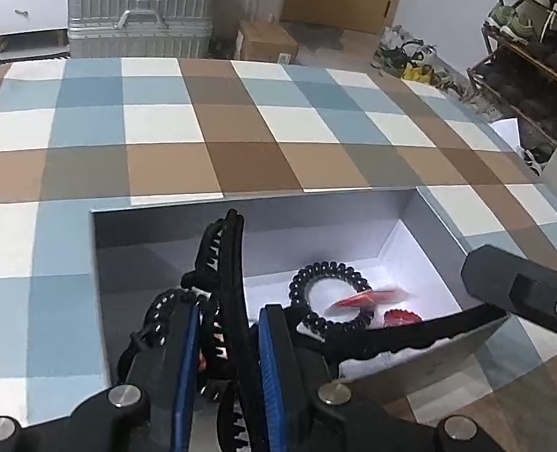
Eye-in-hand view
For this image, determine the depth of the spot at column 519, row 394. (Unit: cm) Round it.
23 centimeters
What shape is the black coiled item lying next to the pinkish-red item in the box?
A round ring
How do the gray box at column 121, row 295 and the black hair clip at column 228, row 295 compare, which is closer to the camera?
the black hair clip
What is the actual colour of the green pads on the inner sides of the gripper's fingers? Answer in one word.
Blue
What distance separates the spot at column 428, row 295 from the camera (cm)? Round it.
23 centimeters
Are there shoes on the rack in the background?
Yes, there are shoes on it.
